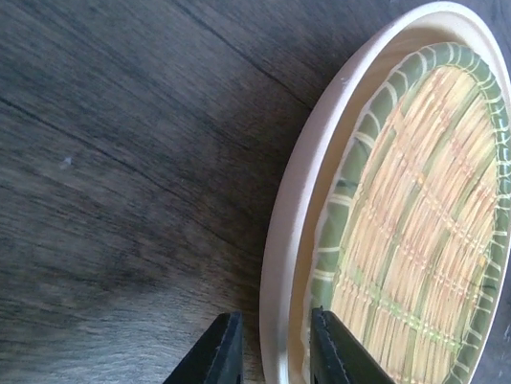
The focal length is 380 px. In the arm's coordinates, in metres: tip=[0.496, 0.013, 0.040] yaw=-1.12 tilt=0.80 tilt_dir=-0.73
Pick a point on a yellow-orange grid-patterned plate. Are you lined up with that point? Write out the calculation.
Yellow-orange grid-patterned plate: at (424, 223)
Going straight down, the gripper lands at: (276, 334)
Gap right in the picture: about 0.109 m
Gap up in the picture: about 0.008 m
Picture right, in the arm's axes = (cos(yaw), sin(yaw)) = (cos(-1.12), sin(-1.12)) = (0.436, -0.900)
Picture up, in the arm's axes = (-sin(yaw), cos(yaw)) = (0.900, 0.436)
Move = gap right * picture right + gap up * picture up = 0.109 * (0.436, -0.900) + 0.008 * (0.900, 0.436) = (0.055, -0.095) m
Target = tip + move = (0.496, 0.013) + (0.055, -0.095) = (0.551, -0.082) m
Distance to move = sqrt(0.055^2 + (-0.095)^2) = 0.110 m
Lined up (within 0.02 m)? 0.110 >= 0.02, so no
